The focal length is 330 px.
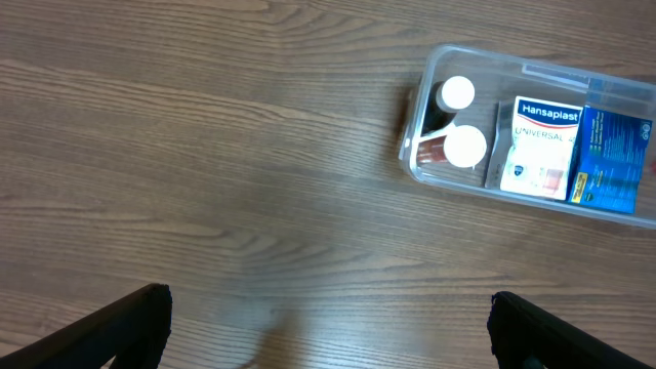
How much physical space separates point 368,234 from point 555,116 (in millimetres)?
251

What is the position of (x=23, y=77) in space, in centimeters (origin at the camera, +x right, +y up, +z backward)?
(-37.3, 13.2, -40.2)

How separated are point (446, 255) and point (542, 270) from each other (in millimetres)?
127

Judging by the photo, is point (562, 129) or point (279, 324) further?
point (279, 324)

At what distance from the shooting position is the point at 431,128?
0.355 m

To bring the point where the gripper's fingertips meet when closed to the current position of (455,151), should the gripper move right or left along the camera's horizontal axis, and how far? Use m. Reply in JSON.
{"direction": "right", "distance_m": 0.105}

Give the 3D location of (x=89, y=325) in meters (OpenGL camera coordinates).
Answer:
(-0.049, -0.029, -0.067)

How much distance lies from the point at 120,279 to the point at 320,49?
14.91 inches

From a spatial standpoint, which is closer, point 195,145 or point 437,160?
point 437,160

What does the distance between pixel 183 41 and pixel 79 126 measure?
6.54 inches

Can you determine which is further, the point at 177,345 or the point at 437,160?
the point at 177,345

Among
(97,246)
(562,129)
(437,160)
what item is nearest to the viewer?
(437,160)

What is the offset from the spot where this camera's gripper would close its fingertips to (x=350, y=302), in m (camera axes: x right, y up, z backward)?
(0.027, -0.114, -0.324)

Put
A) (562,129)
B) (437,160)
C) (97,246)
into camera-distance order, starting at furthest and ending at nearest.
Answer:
(97,246), (562,129), (437,160)

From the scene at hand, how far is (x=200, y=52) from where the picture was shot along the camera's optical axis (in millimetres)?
404

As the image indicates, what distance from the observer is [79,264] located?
41.2cm

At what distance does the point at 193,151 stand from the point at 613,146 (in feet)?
1.621

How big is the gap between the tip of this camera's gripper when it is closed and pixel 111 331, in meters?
0.052

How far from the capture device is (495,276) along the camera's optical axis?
0.421m

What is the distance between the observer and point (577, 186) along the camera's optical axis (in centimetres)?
37.8

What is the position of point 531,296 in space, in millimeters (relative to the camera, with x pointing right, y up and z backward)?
(259, -143, -423)

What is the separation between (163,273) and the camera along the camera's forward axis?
41.4 centimetres

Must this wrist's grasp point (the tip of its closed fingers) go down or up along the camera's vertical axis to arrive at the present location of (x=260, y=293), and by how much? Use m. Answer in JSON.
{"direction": "down", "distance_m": 0.102}

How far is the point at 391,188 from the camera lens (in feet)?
1.361

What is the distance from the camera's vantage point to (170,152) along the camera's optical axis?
1.340 ft

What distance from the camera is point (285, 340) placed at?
42.0 centimetres
